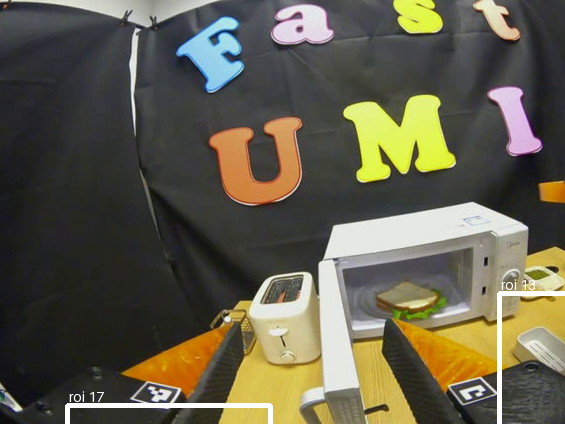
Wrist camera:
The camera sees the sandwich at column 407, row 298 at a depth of 51 cm.
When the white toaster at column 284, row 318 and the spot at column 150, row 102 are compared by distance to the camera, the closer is the white toaster at column 284, row 318.
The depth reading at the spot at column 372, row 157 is 80 cm.
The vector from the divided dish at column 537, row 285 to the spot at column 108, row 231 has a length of 118 cm.
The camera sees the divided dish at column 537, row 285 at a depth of 44 cm.
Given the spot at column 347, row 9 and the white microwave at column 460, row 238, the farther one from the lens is the spot at column 347, row 9.
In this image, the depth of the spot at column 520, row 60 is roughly 59 cm.
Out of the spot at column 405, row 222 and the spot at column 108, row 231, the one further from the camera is the spot at column 108, row 231.
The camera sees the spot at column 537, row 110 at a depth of 62 cm.
